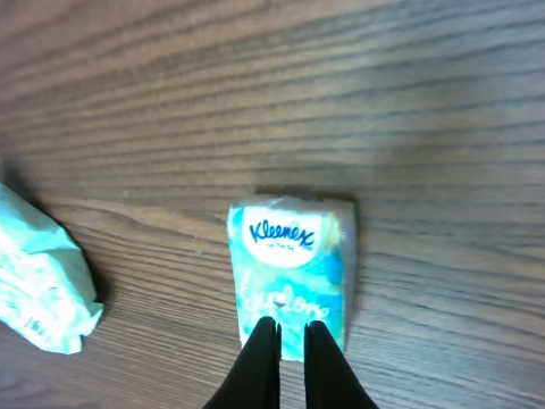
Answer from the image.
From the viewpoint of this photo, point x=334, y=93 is 15.6 centimetres away.
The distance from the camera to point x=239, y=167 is 18.4 centimetres.
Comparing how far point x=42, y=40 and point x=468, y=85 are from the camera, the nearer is point x=468, y=85.
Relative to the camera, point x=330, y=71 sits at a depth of 15.4 centimetres.
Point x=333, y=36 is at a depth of 15.0 centimetres.
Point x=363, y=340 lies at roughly 18.4 centimetres from the camera.
